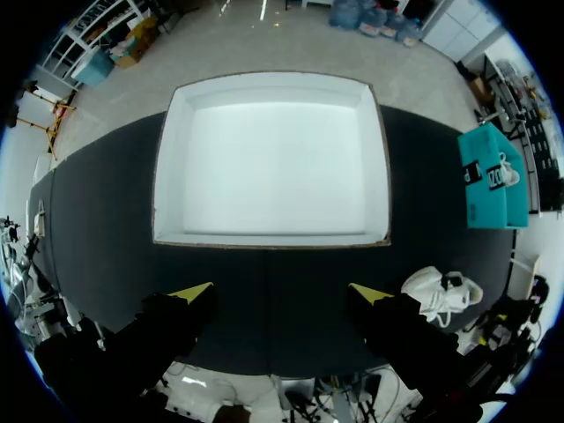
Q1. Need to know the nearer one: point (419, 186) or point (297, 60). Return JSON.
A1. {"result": "point (419, 186)"}

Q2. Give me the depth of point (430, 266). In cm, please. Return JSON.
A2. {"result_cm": 34.4}

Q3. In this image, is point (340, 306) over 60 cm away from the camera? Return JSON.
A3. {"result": false}

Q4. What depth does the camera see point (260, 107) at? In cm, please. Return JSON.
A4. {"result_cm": 34.7}

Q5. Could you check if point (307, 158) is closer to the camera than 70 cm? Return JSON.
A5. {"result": true}

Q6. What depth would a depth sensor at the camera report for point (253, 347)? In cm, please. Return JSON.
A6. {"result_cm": 35.1}

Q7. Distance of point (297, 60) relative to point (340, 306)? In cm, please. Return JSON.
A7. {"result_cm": 70.4}

